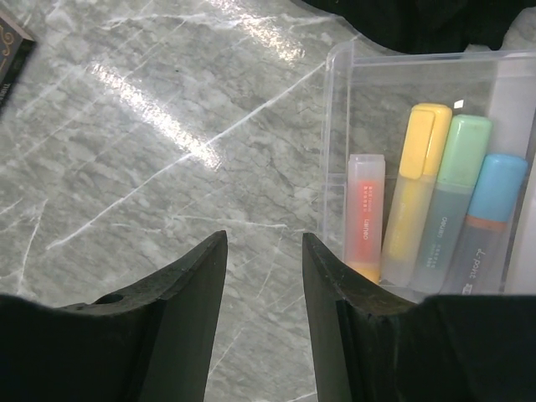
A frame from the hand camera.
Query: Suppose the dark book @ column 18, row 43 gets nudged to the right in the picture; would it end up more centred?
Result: yes
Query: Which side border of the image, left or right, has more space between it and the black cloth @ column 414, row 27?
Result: left
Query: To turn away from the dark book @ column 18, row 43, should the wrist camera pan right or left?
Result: right
